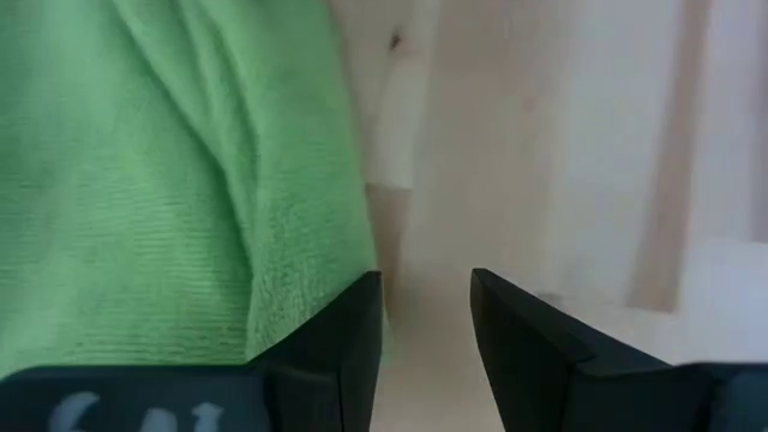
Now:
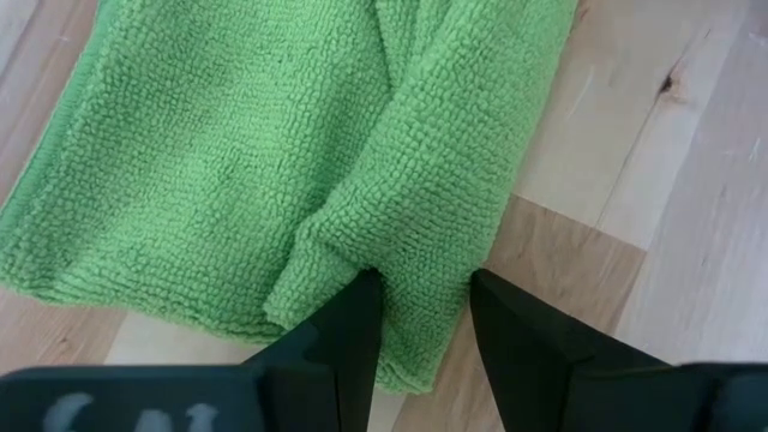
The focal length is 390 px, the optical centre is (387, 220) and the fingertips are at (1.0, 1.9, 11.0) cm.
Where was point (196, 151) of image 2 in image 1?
[56, 250]
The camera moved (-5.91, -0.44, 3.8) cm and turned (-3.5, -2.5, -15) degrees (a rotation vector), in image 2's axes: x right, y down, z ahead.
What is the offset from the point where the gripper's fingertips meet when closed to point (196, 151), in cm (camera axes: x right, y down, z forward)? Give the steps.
In image 1: (56, 250)
Lens distortion: small
With the camera's turn undone = (56, 250) rotated by (3.5, 2.5, 15) degrees = (89, 144)
Shift in x = 89 - 196 = -107 px
Pixels from centre = 89 - 387 = -298 px
Depth = (focal length · move right - pixels from centre · move ahead) / shift = (390 · (-5.91) - (-298) · 3.8) / (-107) = (-2304.9 - (-1132.4)) / (-107) = -1172.5 / (-107) = 11.0 cm
Right of the camera = (x - centre x) · depth / focal length = (196 - 387) · 11.0 / 390 = -5.4 cm
Down from the camera = (y - centre y) · depth / focal length = (151 - 220) · 11.0 / 390 = -1.9 cm
Offset = (right, down, depth) - fingertips = (-5.4, -1.9, 11.0) - (1.0, 1.9, 11.0) = (-6.4, -3.8, 0.0) cm
Between the fingers? no
